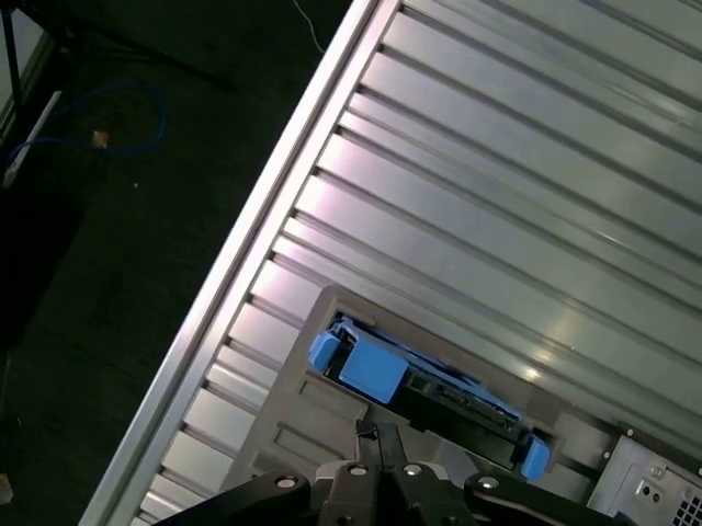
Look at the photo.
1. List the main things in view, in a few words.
Grooved metal table, grey tray, blue and black part, black gripper, blue cord, metal box with holes
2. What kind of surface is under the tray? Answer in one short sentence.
It is a silver metal table top with long parallel grooves.
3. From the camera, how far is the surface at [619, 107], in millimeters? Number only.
363
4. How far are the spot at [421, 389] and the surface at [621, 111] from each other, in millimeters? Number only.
315
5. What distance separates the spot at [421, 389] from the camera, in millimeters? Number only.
203
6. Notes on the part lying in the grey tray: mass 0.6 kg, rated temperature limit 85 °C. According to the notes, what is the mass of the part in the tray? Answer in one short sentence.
The part's mass is 0.6 kg.
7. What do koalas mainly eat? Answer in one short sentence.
Koalas mainly eat eucalyptus leaves.
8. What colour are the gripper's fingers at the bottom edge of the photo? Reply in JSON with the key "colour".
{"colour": "black"}
